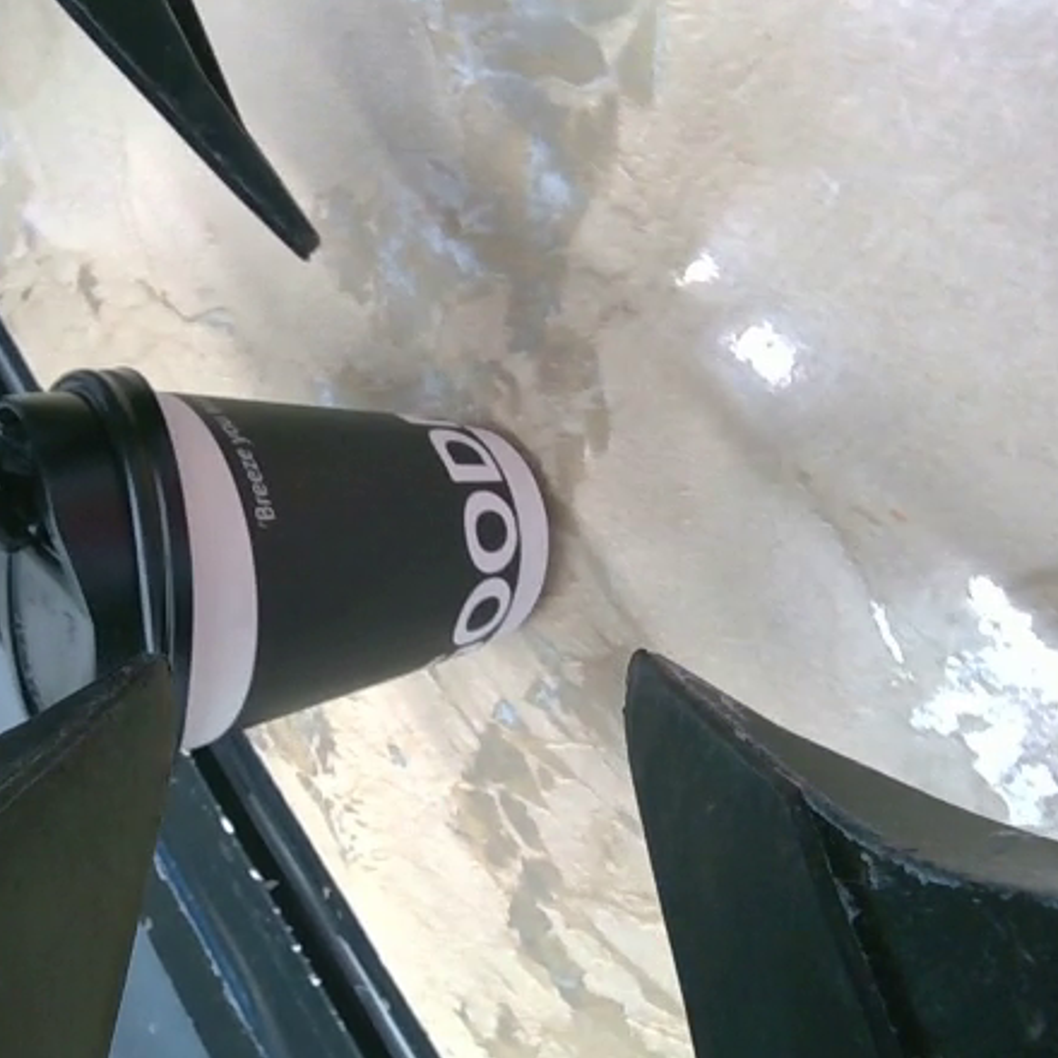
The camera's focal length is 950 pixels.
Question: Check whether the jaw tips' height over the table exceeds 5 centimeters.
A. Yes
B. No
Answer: A

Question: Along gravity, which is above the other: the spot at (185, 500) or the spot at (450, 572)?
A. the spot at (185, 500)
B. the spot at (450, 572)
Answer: A

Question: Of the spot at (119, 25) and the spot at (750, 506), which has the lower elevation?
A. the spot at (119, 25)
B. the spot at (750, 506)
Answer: B

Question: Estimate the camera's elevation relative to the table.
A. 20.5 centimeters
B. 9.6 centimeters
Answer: A

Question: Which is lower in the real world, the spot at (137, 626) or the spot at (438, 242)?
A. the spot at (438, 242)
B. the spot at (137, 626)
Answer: A

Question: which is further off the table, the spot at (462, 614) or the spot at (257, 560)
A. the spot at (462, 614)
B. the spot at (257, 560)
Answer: B

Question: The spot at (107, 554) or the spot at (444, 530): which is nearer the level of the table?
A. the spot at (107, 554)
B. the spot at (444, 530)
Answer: B

